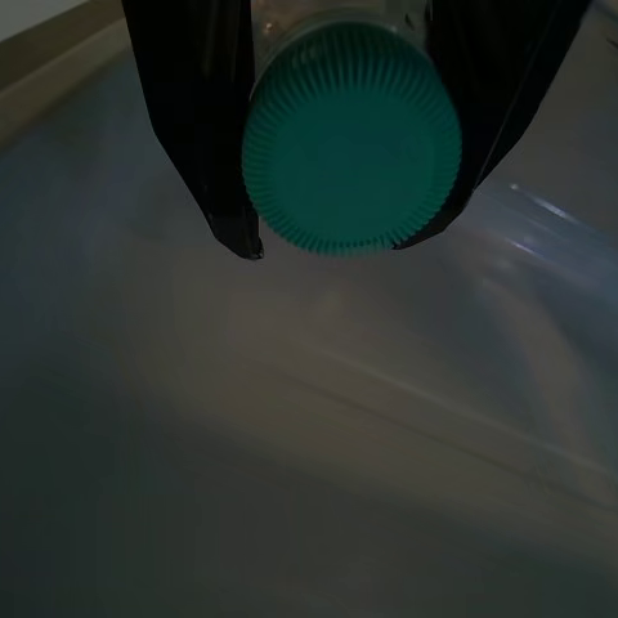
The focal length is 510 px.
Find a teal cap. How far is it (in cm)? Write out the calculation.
Position in the image: (353, 146)
Edge pixels: (243, 137), (461, 137)
Size in pixels = 461 − 243 = 218 px
Real size ≈ 2.9 cm
Distance from the camera = focal length × real size / size in pixels = 510 × 2.9 / 218 = 6.8 cm
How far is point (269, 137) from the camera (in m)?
0.068
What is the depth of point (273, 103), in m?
0.066
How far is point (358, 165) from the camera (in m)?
0.069
